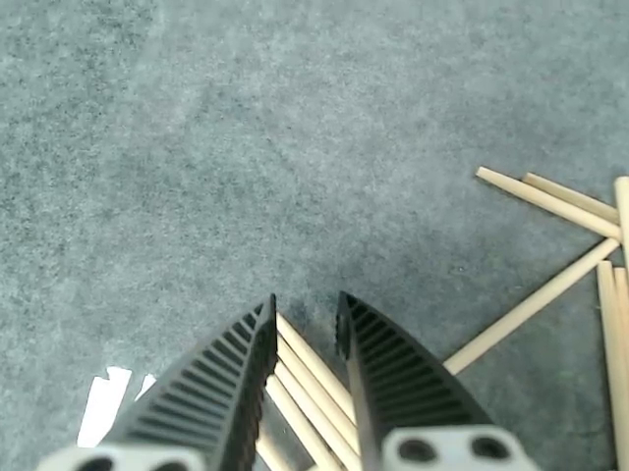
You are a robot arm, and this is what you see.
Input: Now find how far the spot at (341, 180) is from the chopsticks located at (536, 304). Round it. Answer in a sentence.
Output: distance from the chopsticks located at (536, 304) to the spot at (341, 180) is roughly 3 inches
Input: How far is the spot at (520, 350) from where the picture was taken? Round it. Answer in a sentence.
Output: The estimated depth of the spot at (520, 350) from the camera is 6 inches.
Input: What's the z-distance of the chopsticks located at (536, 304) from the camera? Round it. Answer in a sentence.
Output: Looking through the camera, the chopsticks located at (536, 304) is about 6 inches away.
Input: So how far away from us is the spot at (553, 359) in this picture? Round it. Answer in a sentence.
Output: The distance between the lens and the spot at (553, 359) is 6 inches.
